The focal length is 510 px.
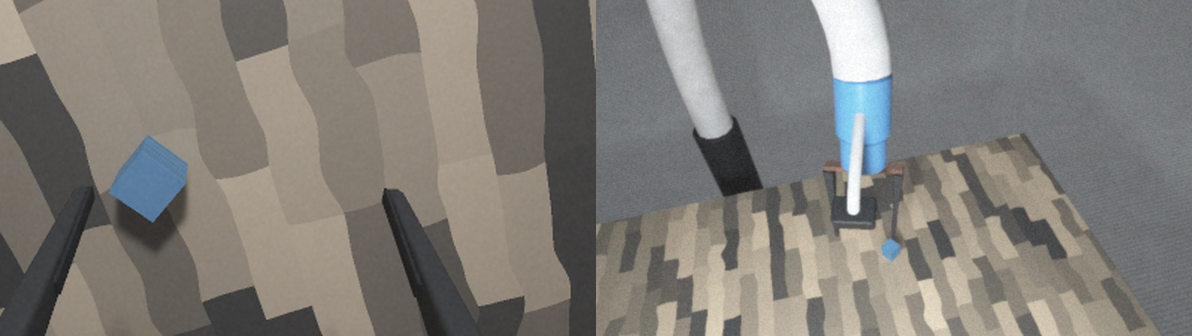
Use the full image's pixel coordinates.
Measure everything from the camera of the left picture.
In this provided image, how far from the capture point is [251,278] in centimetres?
23.4

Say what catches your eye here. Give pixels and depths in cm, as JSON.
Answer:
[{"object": "cube", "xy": [149, 178], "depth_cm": 18.7}]

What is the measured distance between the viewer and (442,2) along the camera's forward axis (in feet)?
0.658

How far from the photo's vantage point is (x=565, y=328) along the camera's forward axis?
0.272 metres

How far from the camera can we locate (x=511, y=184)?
23.7 centimetres

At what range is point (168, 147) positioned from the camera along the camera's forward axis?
0.205 metres

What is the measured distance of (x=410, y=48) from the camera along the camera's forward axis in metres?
0.206

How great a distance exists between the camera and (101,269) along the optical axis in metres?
0.221

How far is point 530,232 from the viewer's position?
24.8 cm
